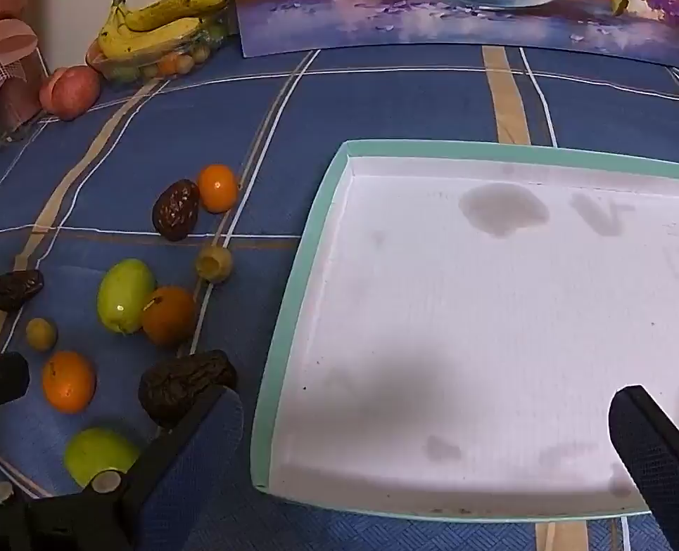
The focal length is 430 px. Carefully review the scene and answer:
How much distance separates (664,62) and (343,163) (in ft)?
1.402

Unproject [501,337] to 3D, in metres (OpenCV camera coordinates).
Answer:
(0.085, 0.034, 0.217)

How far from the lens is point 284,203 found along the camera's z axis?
30.9cm

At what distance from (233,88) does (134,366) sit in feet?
1.031

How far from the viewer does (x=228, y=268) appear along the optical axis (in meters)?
0.269

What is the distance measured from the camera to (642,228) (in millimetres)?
239

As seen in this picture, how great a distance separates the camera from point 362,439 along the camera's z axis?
201mm

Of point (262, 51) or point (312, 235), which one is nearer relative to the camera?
point (312, 235)

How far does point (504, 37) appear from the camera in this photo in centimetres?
40.6

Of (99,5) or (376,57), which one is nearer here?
(376,57)

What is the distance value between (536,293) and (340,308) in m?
0.113

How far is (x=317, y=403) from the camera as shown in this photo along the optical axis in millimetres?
216

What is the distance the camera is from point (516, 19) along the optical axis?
1.273 ft

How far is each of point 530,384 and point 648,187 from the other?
0.604 ft

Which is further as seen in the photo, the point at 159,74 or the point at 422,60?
the point at 159,74

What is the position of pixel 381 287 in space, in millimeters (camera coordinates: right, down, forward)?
(24, 7, 250)

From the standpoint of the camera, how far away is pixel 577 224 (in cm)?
25.0

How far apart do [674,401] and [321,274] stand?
8.53 inches

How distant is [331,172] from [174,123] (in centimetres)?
23.6

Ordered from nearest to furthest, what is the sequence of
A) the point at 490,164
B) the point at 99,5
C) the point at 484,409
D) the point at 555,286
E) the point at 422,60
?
the point at 484,409
the point at 555,286
the point at 490,164
the point at 422,60
the point at 99,5

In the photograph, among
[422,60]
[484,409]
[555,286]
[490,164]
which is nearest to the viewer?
[484,409]

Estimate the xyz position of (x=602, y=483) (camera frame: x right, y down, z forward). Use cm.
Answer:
(12.0, 10.2, 16.0)

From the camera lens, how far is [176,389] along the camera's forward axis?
207 millimetres
